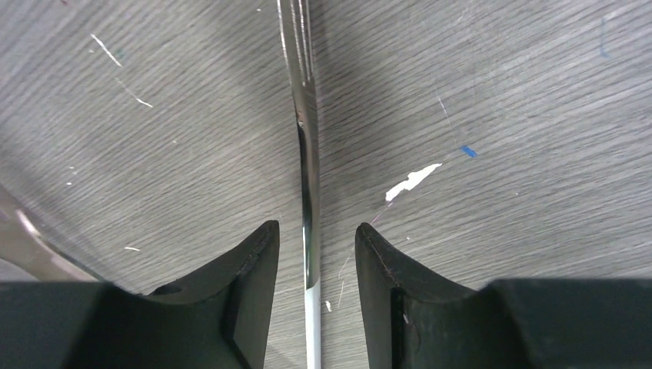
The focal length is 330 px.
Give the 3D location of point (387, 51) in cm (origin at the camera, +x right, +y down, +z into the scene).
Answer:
(2.5, -5.3, 12.8)

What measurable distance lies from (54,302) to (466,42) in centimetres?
13.6

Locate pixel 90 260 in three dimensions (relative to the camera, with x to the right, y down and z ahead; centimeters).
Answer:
(-15.1, 4.7, 21.5)

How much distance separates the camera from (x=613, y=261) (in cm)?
14.9

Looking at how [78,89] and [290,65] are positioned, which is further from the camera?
[78,89]

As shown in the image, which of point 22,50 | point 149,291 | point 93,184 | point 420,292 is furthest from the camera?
point 149,291

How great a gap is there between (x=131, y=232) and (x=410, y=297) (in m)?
0.19

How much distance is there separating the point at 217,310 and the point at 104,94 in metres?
0.15

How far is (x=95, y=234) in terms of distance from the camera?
203mm

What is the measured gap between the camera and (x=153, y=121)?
161 millimetres

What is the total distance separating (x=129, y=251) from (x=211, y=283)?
15.6cm

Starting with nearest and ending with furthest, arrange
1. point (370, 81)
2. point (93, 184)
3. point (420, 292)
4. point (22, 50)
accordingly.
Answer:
point (420, 292), point (370, 81), point (22, 50), point (93, 184)

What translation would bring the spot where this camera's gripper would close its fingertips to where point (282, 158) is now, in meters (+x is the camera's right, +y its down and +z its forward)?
(-0.016, -0.032, 0.007)

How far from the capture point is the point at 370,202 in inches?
6.24

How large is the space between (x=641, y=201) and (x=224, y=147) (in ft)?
0.60

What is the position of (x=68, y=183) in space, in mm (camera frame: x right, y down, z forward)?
(-146, -3, 189)

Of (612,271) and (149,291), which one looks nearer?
(612,271)

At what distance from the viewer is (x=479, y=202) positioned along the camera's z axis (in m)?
0.15

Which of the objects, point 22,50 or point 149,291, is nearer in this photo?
point 22,50

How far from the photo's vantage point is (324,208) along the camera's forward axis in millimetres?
165

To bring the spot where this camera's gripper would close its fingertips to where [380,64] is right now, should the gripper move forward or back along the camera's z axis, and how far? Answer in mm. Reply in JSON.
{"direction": "back", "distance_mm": 19}

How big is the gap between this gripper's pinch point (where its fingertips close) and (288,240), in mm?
33

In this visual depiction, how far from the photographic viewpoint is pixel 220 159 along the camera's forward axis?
16.3 cm

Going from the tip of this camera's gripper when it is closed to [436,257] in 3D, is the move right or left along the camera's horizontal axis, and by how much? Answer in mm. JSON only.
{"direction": "right", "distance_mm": 60}

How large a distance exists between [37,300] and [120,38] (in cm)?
14.9

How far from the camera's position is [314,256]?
7.03 inches

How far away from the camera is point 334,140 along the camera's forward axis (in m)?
0.15
